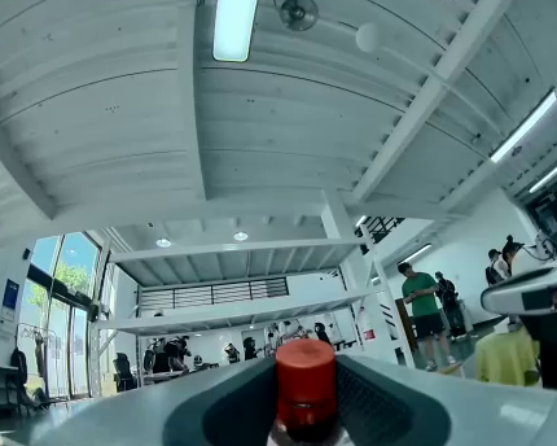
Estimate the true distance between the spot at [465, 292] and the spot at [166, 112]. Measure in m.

5.575 meters

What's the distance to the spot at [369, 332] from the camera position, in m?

1.260 meters

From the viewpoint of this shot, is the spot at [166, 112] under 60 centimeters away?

no

